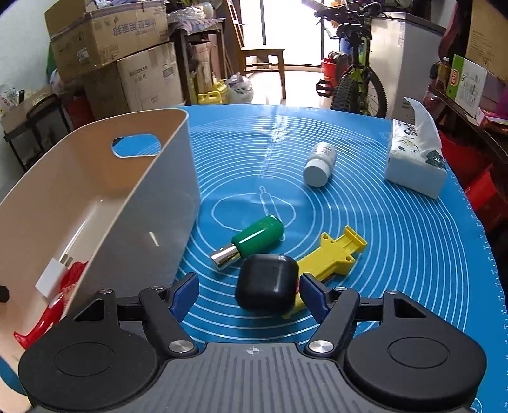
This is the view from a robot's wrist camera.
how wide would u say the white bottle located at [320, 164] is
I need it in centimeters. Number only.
3.4
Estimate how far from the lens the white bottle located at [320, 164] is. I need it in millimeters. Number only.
276
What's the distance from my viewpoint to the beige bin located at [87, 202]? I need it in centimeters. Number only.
28.7
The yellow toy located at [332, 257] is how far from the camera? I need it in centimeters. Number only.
19.9
